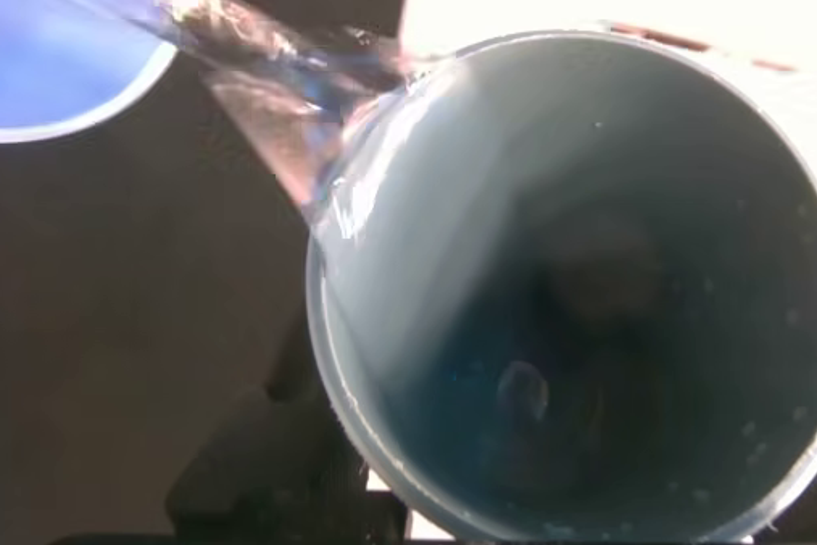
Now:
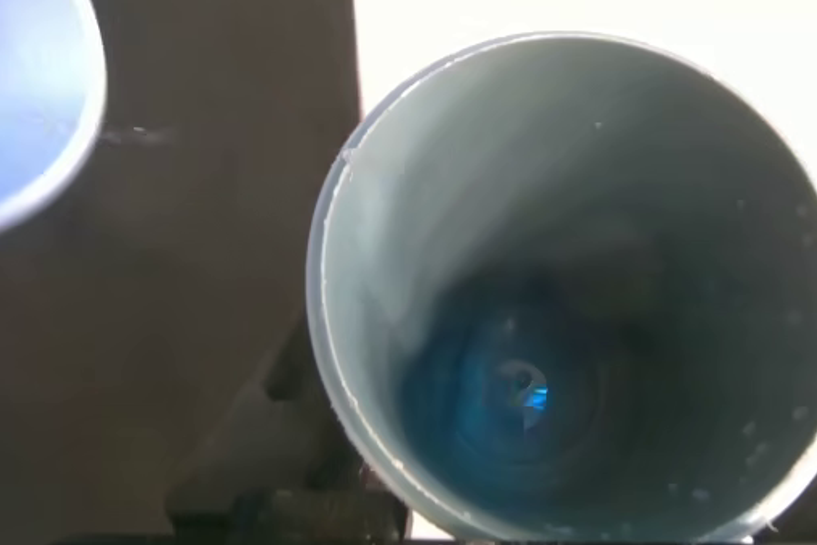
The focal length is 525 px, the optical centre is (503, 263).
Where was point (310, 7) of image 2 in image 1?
out of view
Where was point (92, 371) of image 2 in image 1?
[65, 305]
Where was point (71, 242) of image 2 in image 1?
[79, 169]
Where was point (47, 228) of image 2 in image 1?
[59, 149]
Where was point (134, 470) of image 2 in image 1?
[80, 415]
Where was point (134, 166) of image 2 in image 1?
[160, 108]
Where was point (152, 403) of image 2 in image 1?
[116, 350]
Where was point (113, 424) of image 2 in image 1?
[72, 364]
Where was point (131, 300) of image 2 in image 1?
[122, 241]
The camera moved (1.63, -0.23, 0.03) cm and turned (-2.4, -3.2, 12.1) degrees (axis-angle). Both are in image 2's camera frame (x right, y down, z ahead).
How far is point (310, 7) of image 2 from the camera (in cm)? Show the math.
In image 1: out of view, so can't triangulate
Estimated depth ≈ 33.3 cm
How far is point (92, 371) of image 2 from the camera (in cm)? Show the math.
In image 1: (65, 305)
Lens distortion: small
With the camera's turn undone = (65, 305) rotated by (2.4, 3.2, -12.1) degrees = (130, 365)
Disparity in x = 130 - 92 = 38 px
Pixels from centre = 130 - 503 = -373 px
Depth = (focal length · move right - pixels from centre · move ahead) / disparity = (525 · 1.63 - (-373) · 0.03) / 38 = (855.75 - (-11.19)) / 38 = 866.94 / 38 = 22.8 cm
